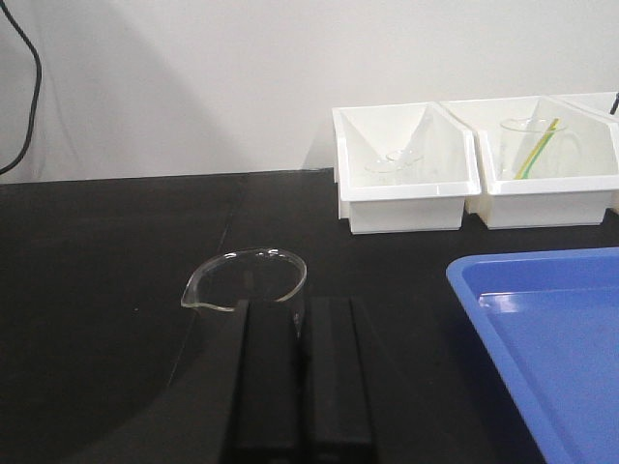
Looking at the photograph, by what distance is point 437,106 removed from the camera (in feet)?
2.259

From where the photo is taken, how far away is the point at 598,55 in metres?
0.727

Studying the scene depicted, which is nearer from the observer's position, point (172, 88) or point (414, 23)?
point (414, 23)

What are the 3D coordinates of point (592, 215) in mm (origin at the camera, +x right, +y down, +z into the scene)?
(341, -6, 544)

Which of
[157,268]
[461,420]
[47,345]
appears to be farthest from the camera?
[157,268]

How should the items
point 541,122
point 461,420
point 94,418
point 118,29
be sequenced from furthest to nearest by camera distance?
point 118,29 > point 541,122 > point 94,418 > point 461,420

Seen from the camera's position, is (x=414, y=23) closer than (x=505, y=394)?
No

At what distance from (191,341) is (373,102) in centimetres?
51.3

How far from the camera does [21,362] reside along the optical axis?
0.406 m

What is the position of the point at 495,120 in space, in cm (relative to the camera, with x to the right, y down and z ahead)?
(30.0, -14.6, 70.5)

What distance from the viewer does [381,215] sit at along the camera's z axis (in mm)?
557

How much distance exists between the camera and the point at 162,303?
0.470 meters

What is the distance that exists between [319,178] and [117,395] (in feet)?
1.587

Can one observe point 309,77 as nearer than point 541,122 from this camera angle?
No

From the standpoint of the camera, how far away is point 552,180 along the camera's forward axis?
0.516 metres

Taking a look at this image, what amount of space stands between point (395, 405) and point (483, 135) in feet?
1.707

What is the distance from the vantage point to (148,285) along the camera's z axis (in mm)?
503

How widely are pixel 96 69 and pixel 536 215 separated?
2.213 ft

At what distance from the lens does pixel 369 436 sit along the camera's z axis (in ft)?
0.229

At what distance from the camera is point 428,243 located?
21.24 inches

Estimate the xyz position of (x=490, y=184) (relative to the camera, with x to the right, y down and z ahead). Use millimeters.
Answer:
(216, -38, 521)

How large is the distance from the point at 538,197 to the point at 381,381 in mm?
522

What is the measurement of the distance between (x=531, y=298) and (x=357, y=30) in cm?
48.1
